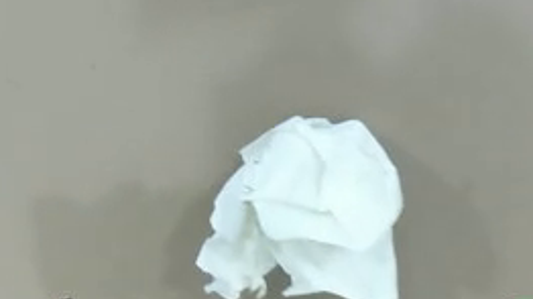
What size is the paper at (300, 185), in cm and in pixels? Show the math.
Physical span: about 4.4 cm
Edge pixels: (296, 294), (304, 119)
Span in the image = sqrt((304 - 296)^2 + (294 - 119)^2) = 175 px
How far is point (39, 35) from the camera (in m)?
0.197
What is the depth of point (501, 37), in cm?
19.3
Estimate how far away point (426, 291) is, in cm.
20.3
